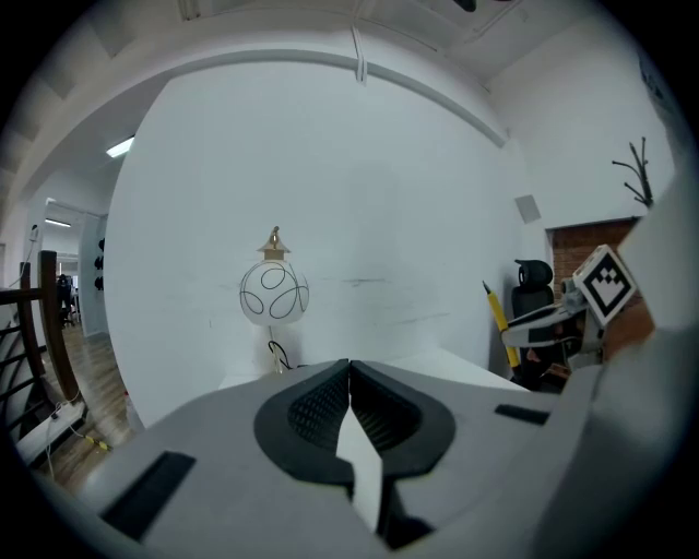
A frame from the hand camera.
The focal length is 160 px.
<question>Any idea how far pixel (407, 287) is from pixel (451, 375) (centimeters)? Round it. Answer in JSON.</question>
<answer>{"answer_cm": 33}</answer>
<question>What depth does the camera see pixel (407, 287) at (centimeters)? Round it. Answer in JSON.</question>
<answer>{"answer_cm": 57}</answer>
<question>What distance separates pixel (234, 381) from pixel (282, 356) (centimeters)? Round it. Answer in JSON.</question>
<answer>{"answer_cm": 17}</answer>
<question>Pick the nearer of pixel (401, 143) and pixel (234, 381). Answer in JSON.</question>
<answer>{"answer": "pixel (234, 381)"}</answer>
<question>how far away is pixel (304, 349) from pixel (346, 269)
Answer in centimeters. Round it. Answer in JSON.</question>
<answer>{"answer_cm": 28}</answer>
